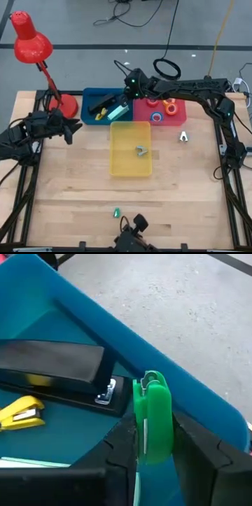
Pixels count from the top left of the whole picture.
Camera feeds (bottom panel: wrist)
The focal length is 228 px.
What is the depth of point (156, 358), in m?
0.158
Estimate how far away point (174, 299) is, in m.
1.277
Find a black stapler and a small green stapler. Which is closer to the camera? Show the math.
Black stapler: pixel (40, 369), depth ≈ 16.1 cm
Small green stapler: pixel (152, 411), depth ≈ 8.7 cm
Depths: 8.7 < 16.1
Answer: small green stapler
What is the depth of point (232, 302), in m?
1.217
